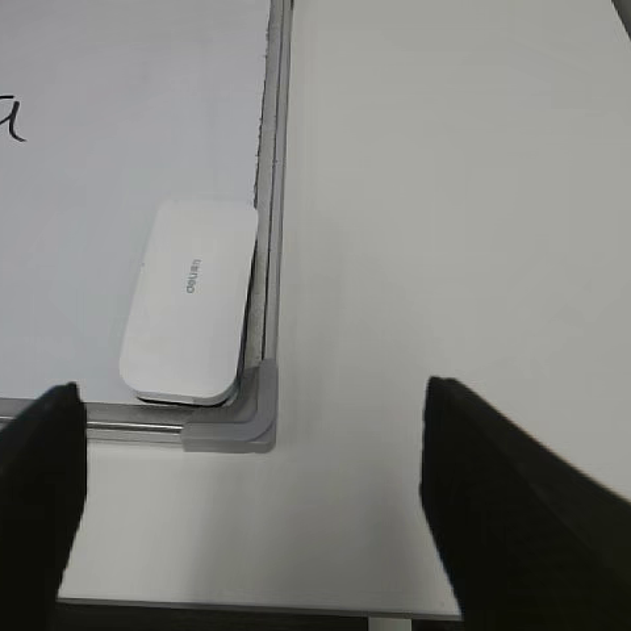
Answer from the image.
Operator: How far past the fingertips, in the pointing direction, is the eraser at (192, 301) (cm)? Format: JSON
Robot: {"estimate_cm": 20.9}
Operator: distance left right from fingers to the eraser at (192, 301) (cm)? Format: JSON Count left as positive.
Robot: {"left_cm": 2.8}
